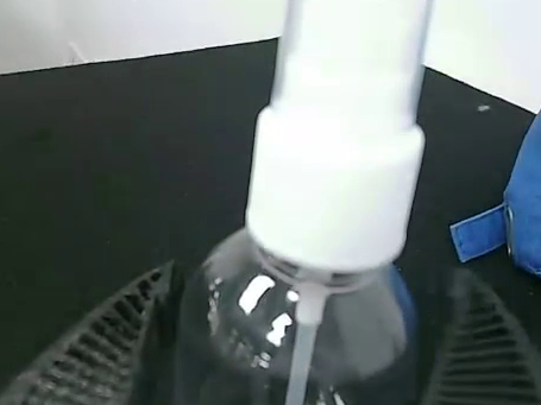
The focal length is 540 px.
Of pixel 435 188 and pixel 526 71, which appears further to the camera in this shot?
pixel 526 71

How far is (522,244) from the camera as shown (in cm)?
22.8

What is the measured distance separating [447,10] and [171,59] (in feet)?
0.795

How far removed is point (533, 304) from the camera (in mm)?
218

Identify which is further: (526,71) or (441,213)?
(526,71)

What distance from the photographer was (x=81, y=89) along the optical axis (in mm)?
332

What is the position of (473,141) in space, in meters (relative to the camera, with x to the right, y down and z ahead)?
(0.125, -0.038, 0.341)

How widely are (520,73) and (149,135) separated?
0.992ft

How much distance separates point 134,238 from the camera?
224mm

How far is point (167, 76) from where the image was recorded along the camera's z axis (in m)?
0.362

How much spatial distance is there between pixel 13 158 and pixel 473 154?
25.5 centimetres

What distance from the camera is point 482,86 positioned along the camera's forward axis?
18.19 inches

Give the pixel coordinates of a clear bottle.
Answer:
(245, 364)

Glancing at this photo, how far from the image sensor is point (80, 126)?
29.7 cm

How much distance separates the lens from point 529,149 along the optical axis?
0.782 feet

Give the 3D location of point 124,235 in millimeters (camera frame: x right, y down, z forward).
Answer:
(-62, 14, 225)

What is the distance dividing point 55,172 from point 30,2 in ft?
4.933

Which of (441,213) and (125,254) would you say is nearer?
(125,254)
